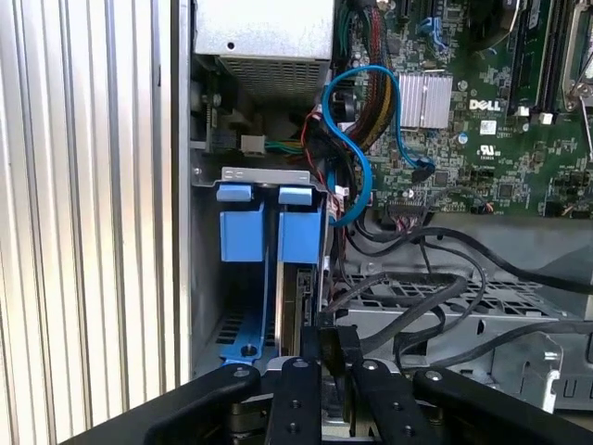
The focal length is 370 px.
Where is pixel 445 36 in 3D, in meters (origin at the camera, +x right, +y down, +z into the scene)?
(0.120, -0.154, 0.294)

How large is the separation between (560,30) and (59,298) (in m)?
0.50

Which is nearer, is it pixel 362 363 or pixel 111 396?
pixel 362 363

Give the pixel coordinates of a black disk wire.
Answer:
[409, 298]

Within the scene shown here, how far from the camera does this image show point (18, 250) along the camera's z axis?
35.3 cm

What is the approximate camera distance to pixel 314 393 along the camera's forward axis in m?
0.10

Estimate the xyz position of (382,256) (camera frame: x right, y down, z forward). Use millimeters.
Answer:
(78, 27, 339)

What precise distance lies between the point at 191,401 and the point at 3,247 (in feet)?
1.21

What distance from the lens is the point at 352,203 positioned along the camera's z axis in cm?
26.4

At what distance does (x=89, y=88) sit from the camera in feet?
1.06

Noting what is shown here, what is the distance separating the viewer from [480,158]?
0.31 metres

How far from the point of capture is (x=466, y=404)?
0.09 metres

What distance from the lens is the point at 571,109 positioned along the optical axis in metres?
0.30

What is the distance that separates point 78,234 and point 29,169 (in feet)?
0.24

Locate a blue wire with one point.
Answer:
(360, 158)

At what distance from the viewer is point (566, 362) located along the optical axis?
25.7cm

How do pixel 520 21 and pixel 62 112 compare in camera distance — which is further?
pixel 62 112

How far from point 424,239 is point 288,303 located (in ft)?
0.57

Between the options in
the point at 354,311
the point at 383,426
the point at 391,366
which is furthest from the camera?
the point at 354,311
